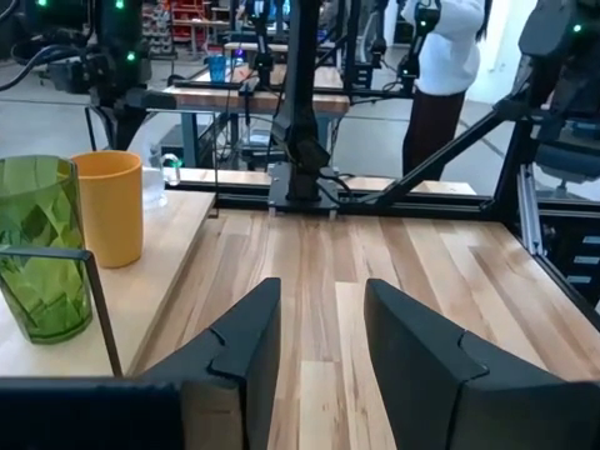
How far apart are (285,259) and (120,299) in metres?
0.244

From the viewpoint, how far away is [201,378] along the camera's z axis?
5.8 cm

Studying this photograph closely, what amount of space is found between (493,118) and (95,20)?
0.595 meters

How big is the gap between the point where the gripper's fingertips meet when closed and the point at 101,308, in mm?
243

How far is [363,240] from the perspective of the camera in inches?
26.13

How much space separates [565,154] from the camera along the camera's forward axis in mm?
2408

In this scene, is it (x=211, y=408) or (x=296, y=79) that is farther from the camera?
(x=296, y=79)

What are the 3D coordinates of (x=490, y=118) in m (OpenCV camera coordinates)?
(0.309, -0.174, 0.661)

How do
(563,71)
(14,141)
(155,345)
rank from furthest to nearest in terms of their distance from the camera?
(14,141) → (563,71) → (155,345)

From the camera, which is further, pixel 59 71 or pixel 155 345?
pixel 59 71

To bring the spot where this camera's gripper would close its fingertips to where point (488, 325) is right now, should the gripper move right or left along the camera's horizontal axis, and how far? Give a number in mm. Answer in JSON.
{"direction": "right", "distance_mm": 222}

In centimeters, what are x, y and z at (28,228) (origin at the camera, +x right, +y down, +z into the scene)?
(-21.0, 0.2, 30.6)

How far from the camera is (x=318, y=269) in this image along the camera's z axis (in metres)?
0.587

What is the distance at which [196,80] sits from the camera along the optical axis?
6.127 ft

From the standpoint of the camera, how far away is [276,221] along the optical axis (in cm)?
70.6

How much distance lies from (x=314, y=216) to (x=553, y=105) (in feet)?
1.367

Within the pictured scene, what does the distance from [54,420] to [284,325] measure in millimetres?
456

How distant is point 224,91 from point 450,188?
117.9 centimetres

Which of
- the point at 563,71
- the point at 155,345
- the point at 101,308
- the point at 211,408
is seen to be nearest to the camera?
the point at 211,408

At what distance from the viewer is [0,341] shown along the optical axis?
370mm

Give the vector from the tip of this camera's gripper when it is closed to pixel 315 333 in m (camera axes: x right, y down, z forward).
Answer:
(0.010, 0.106, 0.362)

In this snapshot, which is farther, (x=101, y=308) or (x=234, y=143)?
(x=234, y=143)

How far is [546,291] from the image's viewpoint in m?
0.565

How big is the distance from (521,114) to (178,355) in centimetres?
71.8

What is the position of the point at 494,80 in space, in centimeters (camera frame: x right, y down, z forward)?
(239.1, -177.8, 500.6)

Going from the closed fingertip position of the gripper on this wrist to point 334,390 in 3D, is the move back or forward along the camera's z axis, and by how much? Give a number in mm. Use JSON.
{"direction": "forward", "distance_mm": 292}

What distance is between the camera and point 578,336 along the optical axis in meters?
0.486
